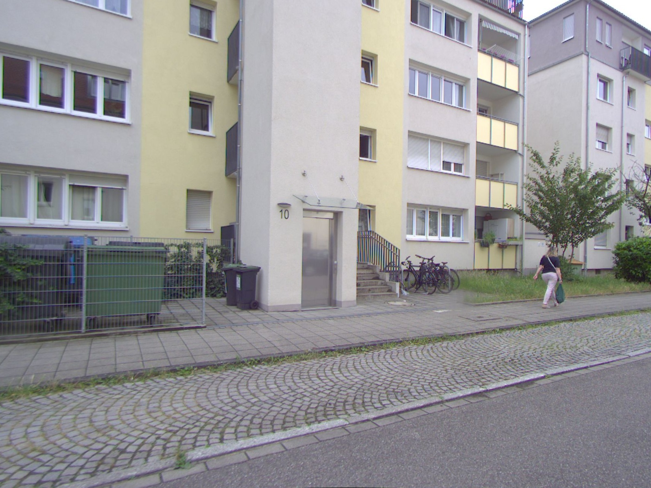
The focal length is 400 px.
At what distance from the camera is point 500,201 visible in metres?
18.5

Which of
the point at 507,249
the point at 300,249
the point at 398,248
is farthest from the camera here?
the point at 507,249

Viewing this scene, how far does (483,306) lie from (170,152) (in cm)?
952

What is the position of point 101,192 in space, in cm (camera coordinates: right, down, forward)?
(-610, -135, 1134)

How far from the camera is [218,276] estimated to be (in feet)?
35.8

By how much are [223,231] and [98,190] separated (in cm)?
340

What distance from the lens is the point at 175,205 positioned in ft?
38.7

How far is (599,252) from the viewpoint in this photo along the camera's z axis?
22528mm

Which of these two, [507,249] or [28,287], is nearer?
[28,287]

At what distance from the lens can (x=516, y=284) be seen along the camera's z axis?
12240 millimetres

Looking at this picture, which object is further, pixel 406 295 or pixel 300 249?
pixel 406 295

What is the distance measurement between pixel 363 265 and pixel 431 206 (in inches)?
221

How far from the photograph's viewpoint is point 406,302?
1019 cm

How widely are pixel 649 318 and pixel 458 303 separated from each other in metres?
4.38

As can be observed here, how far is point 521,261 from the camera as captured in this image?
1918cm

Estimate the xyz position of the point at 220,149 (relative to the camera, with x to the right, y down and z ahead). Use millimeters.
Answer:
(-3164, -2765, 12364)

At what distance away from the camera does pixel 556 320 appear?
345 inches

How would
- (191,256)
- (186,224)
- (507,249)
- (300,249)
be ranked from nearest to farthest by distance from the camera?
(300,249)
(191,256)
(186,224)
(507,249)

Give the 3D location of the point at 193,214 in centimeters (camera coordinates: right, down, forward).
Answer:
(-396, -83, 1230)

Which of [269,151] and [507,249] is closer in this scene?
[269,151]

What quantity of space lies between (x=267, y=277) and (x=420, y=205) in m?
9.51

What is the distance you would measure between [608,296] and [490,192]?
7.20m

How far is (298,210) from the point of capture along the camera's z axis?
30.1ft
